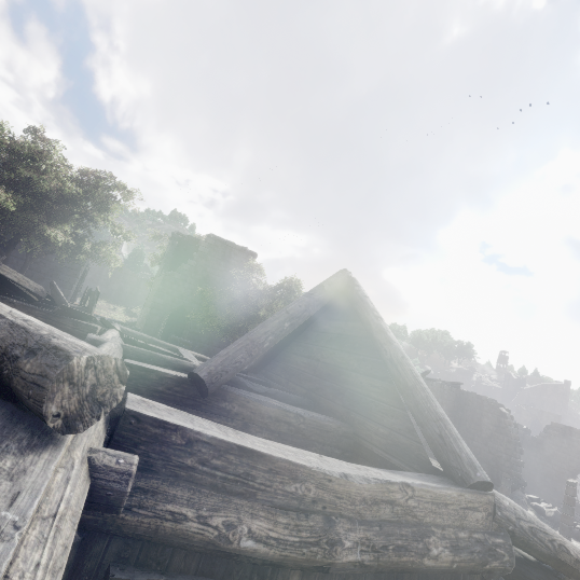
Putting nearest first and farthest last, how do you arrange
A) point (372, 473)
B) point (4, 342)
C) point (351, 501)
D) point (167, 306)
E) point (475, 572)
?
point (4, 342) → point (351, 501) → point (372, 473) → point (475, 572) → point (167, 306)

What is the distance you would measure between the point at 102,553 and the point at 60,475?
50.2 inches

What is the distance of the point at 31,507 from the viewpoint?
144cm

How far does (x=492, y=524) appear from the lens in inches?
159

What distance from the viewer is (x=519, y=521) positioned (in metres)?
4.26

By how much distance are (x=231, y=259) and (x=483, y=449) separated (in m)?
24.8

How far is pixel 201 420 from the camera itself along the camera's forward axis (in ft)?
10.1

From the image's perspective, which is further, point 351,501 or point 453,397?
point 453,397

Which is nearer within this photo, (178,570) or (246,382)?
(178,570)

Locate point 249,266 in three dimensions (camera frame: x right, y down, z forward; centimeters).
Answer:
(-232, -133, 2004)

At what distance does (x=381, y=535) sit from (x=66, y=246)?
18.7 meters

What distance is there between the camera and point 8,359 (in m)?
2.03

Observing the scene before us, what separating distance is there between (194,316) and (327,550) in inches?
703

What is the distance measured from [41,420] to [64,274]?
23552 millimetres

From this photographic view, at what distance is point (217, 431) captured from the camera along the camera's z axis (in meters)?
2.98

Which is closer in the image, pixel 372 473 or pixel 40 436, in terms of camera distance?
pixel 40 436

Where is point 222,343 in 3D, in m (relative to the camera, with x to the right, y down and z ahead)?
(-5.05, 4.04, 26.23)

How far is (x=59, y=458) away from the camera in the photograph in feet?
5.79

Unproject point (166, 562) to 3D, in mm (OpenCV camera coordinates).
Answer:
(-940, 2081, 2698)

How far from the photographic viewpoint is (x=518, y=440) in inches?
1007

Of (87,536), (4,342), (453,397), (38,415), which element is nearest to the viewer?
(38,415)

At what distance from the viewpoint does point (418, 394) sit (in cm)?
519

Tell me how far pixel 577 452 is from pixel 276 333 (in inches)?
1452
